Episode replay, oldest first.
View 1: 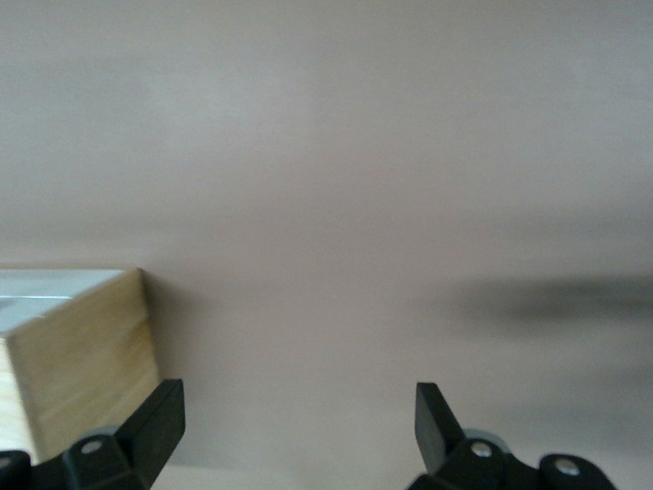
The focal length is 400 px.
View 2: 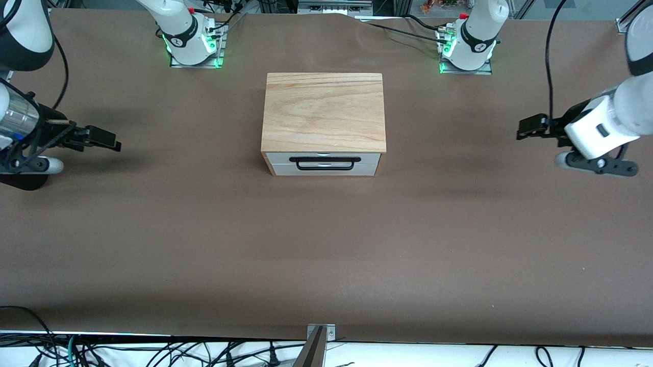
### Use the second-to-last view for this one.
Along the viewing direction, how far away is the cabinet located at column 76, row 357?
44.2 cm.

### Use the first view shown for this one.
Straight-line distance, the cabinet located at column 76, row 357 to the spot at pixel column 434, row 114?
48.8 cm.

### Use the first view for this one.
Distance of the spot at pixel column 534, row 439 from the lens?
52.8 cm.

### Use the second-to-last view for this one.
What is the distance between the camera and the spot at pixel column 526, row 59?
41.5 cm.

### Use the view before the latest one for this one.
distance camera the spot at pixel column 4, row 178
54.6 cm.

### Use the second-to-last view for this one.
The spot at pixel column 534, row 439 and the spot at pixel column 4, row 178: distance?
81.1 cm.

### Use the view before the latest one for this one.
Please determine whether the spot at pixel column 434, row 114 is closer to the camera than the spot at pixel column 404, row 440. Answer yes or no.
Yes.

